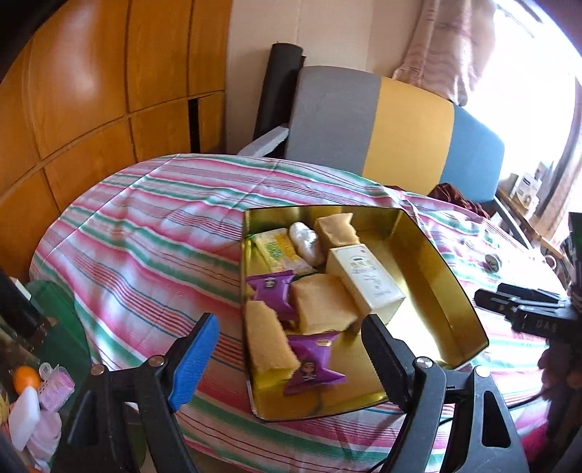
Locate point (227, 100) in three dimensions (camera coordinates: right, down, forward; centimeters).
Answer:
(-38.5, -96.5, 112.0)

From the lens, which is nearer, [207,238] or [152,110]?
[207,238]

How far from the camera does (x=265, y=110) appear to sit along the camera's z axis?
0.953 meters

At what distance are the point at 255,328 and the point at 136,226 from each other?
322mm

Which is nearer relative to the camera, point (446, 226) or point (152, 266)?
point (152, 266)

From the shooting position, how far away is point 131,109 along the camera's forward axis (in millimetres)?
533

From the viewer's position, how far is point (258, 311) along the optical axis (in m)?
0.191

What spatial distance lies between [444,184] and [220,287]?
82.7cm

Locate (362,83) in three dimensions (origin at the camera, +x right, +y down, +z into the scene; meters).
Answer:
(0.327, -0.762, 0.740)

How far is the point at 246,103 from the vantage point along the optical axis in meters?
1.117

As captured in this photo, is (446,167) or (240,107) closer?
(446,167)

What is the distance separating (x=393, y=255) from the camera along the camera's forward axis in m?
0.342

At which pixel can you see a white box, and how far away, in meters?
(364,280), 0.231 meters

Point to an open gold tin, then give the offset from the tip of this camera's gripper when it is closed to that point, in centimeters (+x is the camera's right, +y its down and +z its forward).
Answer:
(447, 277), offset (22.5, -0.3, 12.7)

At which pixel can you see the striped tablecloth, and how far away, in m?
[146, 255], 0.300 m

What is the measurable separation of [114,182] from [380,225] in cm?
69.3

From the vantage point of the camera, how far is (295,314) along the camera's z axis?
22.9cm

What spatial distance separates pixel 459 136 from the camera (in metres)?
0.705

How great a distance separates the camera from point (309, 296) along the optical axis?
0.232 m

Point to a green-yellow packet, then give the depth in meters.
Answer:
(278,251), 0.294 meters

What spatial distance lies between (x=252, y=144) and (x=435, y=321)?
749 mm
